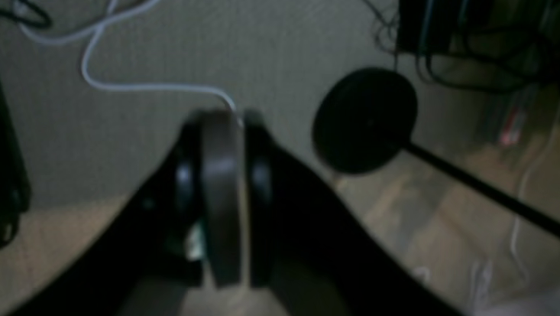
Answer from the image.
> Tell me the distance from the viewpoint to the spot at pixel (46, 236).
Somewhere near 35.3 centimeters.
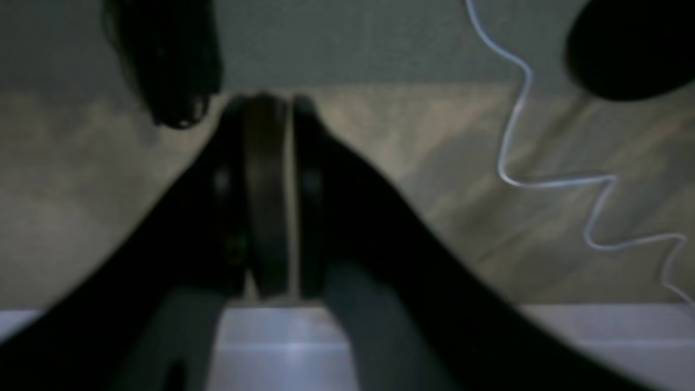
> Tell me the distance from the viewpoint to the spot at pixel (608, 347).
Somewhere near 112.6 centimeters.
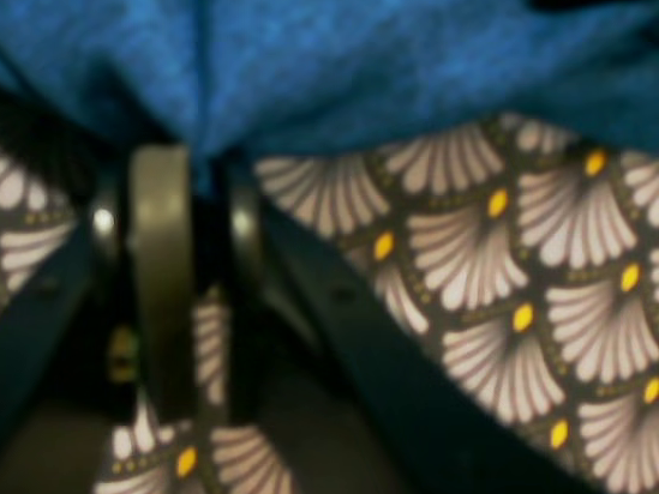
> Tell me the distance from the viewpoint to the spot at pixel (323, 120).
Somewhere near 11.9 centimeters.
